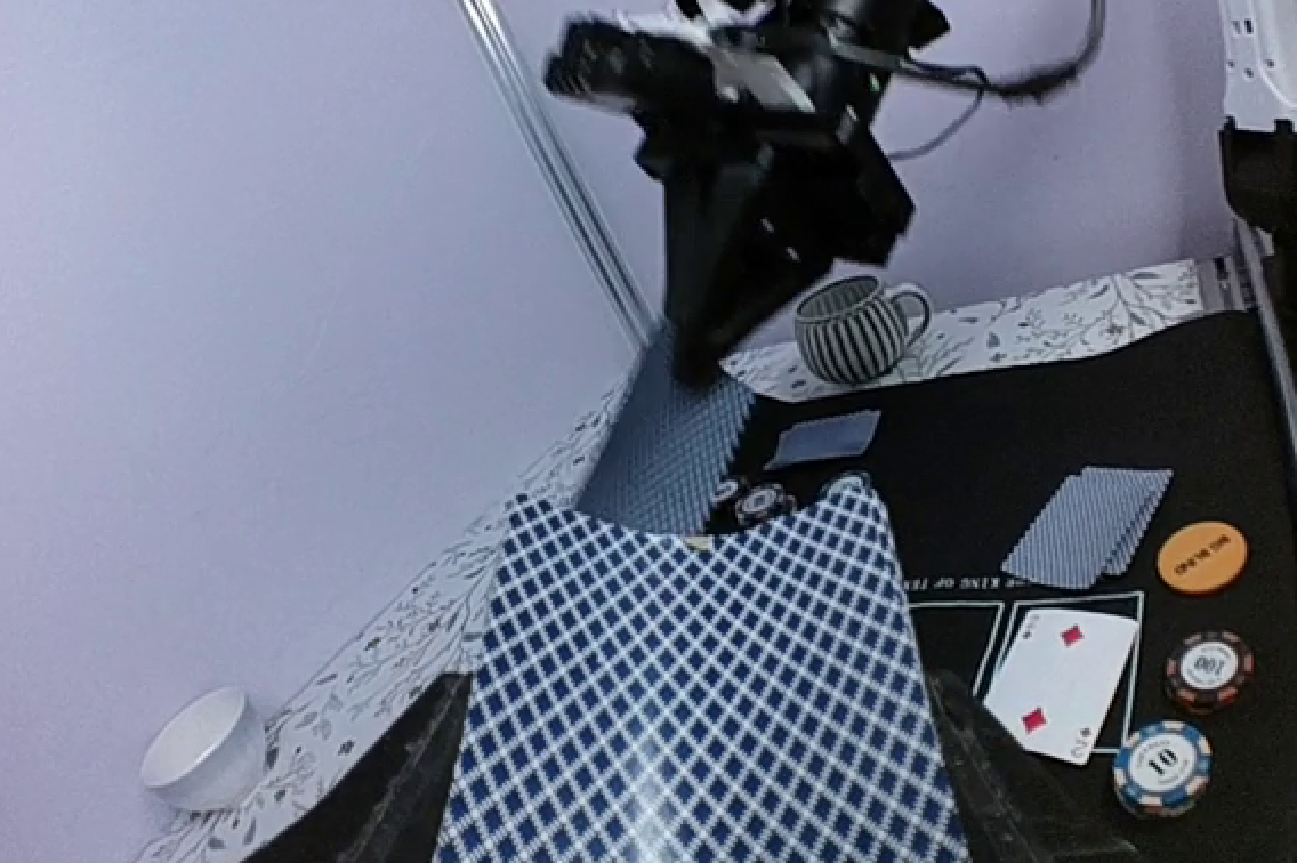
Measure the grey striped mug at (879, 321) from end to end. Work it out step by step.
Real size ≈ 12.7 cm
Edges: (799, 349), (929, 305)
Size in the image = √((929 - 799)² + (349 - 305)²) = 137 px
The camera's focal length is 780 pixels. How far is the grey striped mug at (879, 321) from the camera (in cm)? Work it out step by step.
Distance from the camera = focal length · real size / size in the image = 780 · 12.7 / 137 = 72.3 cm
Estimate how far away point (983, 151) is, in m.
0.726
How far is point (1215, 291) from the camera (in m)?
0.548
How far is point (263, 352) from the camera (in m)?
0.654
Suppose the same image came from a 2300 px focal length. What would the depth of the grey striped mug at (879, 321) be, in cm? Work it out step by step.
Distance from the camera = focal length · real size / size in the image = 2300 · 12.7 / 137 = 213.2 cm
